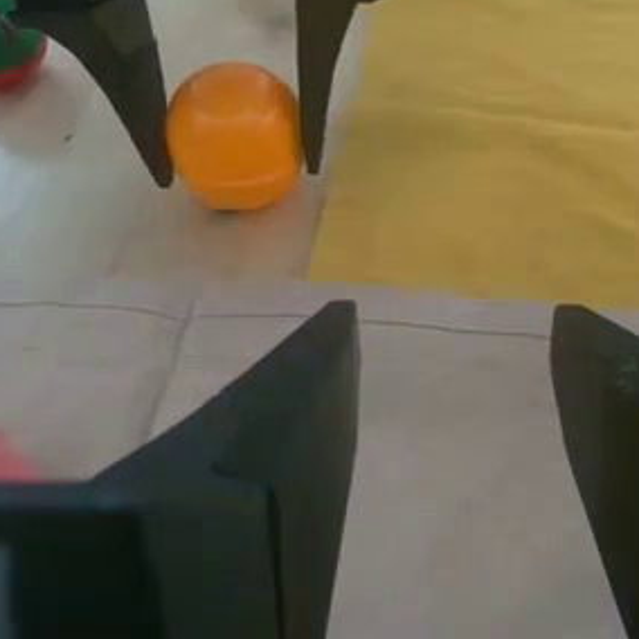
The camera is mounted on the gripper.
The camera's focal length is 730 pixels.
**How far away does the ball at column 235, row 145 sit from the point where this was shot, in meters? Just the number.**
0.254

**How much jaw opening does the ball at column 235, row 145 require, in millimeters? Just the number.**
45

